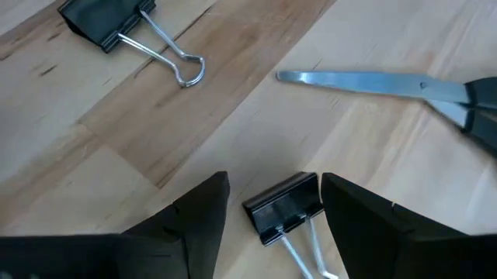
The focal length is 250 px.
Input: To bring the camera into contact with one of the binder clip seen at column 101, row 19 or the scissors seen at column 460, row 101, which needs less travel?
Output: the binder clip
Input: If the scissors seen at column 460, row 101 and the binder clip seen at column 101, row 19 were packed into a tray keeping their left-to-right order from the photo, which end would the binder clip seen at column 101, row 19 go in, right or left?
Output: left
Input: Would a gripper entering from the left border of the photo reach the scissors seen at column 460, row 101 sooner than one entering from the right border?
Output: no
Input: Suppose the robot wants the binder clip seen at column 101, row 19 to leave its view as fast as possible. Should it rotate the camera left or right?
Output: right
